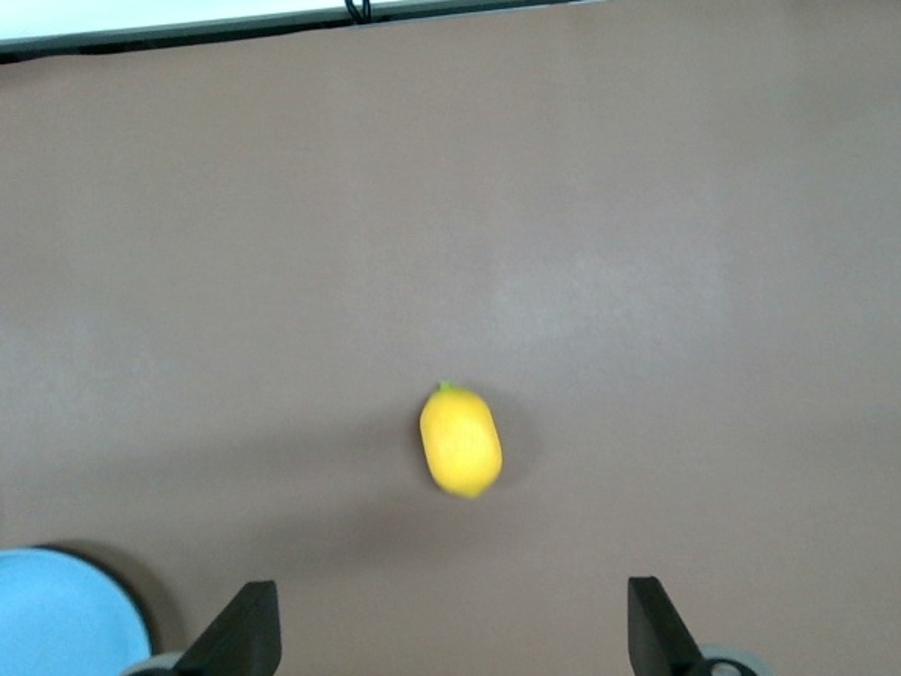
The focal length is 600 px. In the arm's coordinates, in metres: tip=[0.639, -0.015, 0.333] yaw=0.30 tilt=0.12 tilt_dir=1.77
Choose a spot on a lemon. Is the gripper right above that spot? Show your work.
Lemon: pixel (460, 440)
Going straight down, the gripper lands at: (472, 454)
Gap right in the picture ~ -0.008 m
Gap up in the picture ~ 0.010 m
Picture right, in the arm's axes = (cos(yaw), sin(yaw)) = (cos(0.30), sin(0.30)) = (0.955, 0.296)
Picture up, in the arm's axes = (-sin(yaw), cos(yaw)) = (-0.296, 0.955)
Move = gap right * picture right + gap up * picture up = -0.008 * (0.955, 0.296) + 0.010 * (-0.296, 0.955) = (-0.011, 0.007) m
Target = tip + move = (0.639, -0.015) + (-0.011, 0.007) = (0.628, -0.008) m
Length of the move = sqrt((-0.011)**2 + 0.007**2) = 0.013 m
Lined up (within 0.02 m)? 0.013 < 0.02, so yes
